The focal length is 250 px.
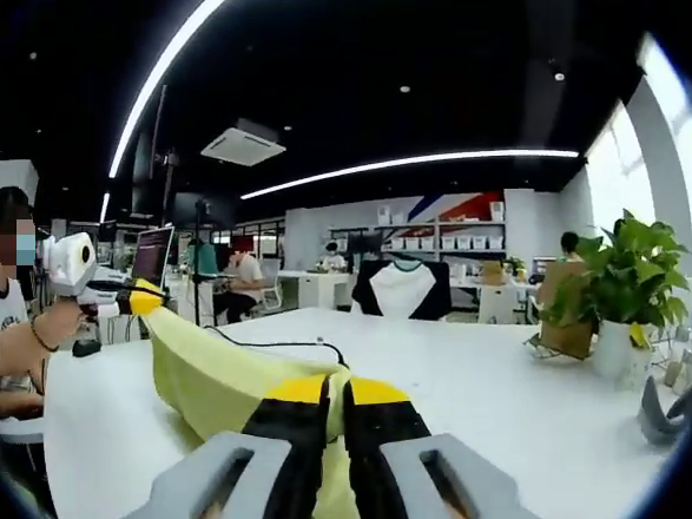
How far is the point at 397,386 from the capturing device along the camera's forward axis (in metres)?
0.44

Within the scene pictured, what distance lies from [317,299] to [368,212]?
8.371 ft

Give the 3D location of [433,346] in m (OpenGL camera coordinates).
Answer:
(0.259, -0.254, -0.671)

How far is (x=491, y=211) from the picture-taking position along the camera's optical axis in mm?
4350

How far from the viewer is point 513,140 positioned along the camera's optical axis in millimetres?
2759

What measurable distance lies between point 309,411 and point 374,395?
0.087 ft

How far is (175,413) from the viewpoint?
0.27 m

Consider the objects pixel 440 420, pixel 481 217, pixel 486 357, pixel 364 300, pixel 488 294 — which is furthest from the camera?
pixel 481 217

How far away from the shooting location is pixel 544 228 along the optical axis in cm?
375.9

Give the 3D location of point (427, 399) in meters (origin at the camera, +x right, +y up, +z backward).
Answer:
(0.148, -0.249, -0.379)

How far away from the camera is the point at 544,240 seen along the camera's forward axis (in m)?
3.73

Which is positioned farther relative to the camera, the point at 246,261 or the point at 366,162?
the point at 366,162

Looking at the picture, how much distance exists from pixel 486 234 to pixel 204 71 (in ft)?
16.84

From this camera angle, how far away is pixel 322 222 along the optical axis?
18.241 ft

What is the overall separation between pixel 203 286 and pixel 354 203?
13.192 feet

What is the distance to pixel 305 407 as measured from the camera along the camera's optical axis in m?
0.08

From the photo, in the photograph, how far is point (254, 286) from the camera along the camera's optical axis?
8.270 ft

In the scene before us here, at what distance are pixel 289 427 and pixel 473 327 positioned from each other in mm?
944

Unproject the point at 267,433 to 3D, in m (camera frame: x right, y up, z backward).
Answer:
(-0.023, -0.052, -0.059)

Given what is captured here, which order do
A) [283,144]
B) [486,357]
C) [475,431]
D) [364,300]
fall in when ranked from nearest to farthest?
[475,431], [486,357], [364,300], [283,144]

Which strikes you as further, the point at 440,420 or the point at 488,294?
the point at 488,294

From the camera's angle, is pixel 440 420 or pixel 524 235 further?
pixel 524 235

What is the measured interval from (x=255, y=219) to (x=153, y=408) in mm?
5594
